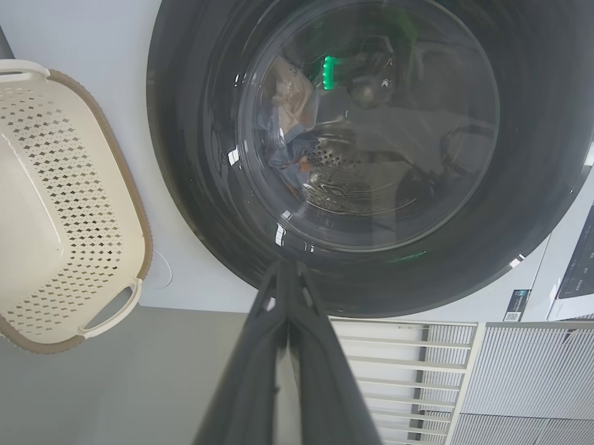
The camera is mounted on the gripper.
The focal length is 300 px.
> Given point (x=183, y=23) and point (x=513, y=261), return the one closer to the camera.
Point (x=183, y=23)
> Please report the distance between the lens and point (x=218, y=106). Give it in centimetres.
32.8 centimetres
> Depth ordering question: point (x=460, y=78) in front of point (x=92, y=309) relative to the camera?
Yes
